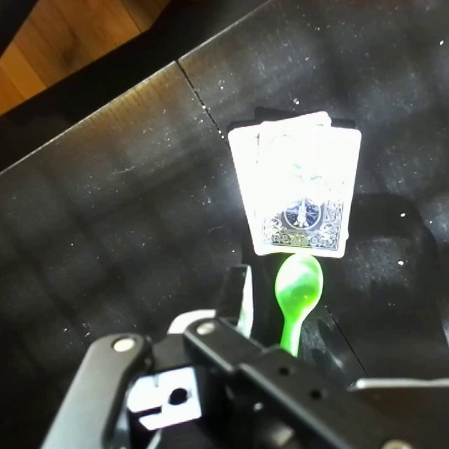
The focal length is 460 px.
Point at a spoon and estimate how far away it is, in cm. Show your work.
Position in the image: (300, 290)
Edge pixels: (275, 296), (313, 309)
Size in the image = √((313 - 275)² + (309 - 296)²) = 40 px
Physical size ≈ 2.8 cm
Distance from the camera = focal length × physical size / size in the image = 460 × 2.8 / 40 = 32.2 cm
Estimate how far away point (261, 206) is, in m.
0.308
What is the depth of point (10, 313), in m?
0.358
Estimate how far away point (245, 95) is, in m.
0.283
